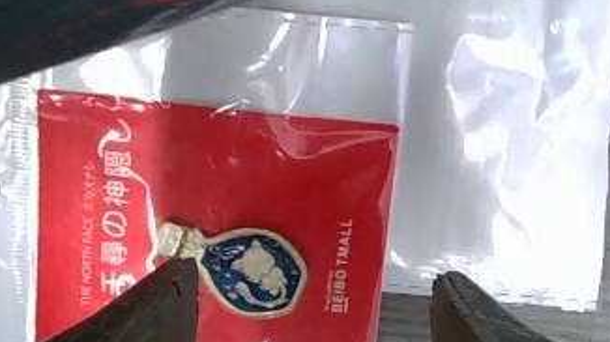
Q1. How far should the hand move laterally to line up with the red card in cm? A rough figure will do.
A1. 4 centimeters left

Q2. From this vantage point, how far off is the red card in cm? A rough figure will do.
A2. 16 centimeters

